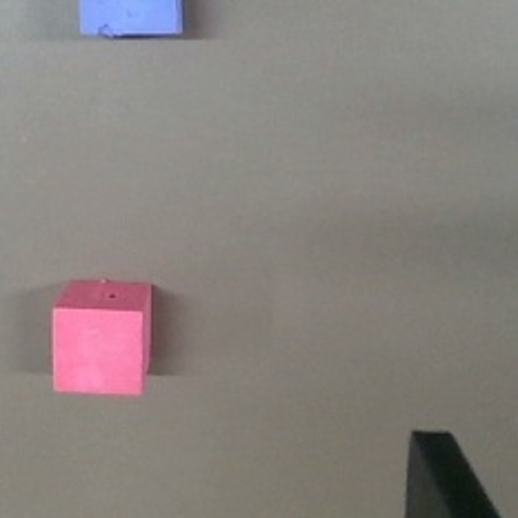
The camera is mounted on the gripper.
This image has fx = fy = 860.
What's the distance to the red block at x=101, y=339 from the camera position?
~22.4 inches
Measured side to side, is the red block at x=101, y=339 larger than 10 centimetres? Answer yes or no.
no
